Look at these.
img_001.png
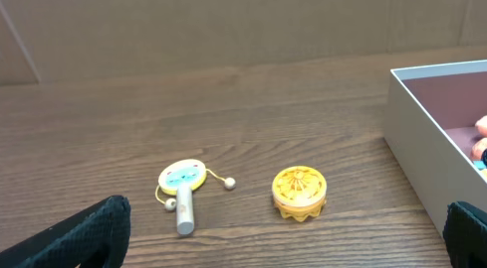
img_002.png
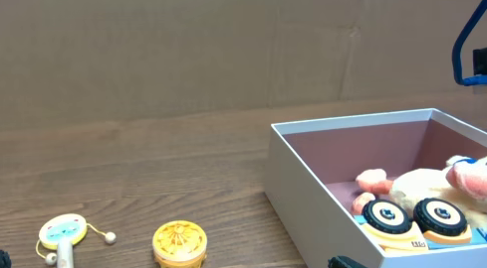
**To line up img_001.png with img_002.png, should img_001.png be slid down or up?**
down

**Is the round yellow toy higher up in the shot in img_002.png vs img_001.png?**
no

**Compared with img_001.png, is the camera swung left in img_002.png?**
no

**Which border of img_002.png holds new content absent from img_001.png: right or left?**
right

